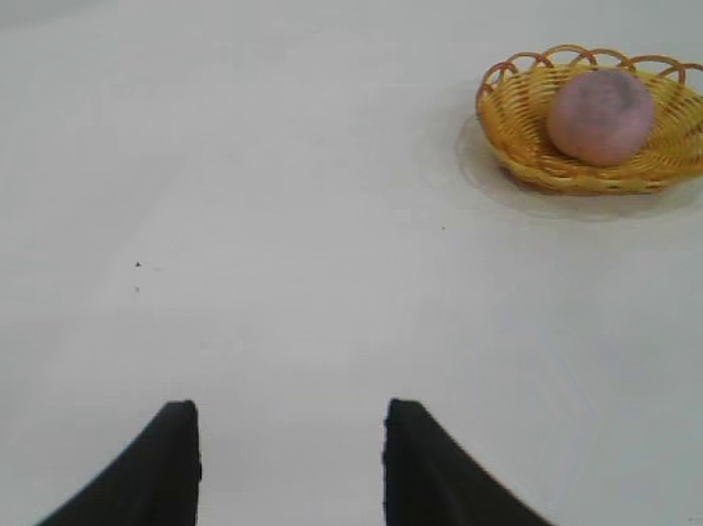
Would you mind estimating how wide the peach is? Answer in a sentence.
To fit around the peach, the fingers should spread 2.5 inches.
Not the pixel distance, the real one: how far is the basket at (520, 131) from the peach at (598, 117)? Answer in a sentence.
The distance from the basket to the peach is 2.1 inches.
